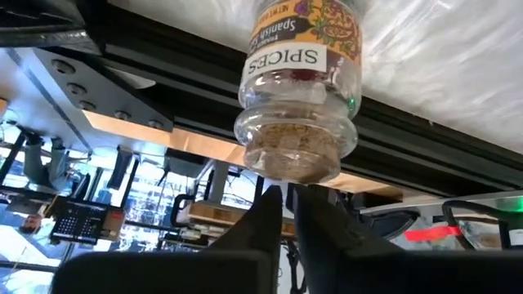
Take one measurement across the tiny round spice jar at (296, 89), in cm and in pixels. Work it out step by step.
Real size ≈ 4.2 cm
Opposite edges: (240, 85), (361, 95)
Size in pixels = √((361 − 240)² + (95 − 85)²) = 121 px
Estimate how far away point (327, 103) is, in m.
0.08
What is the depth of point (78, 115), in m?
2.32
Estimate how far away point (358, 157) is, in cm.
20.4
